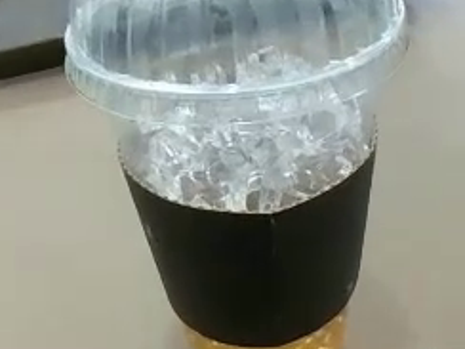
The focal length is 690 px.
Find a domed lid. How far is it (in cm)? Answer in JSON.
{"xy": [237, 0], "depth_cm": 15.3}
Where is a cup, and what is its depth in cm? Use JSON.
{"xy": [241, 58], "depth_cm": 15.3}
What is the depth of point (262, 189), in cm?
17.0
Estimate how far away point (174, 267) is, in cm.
20.2
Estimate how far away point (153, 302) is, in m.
0.296
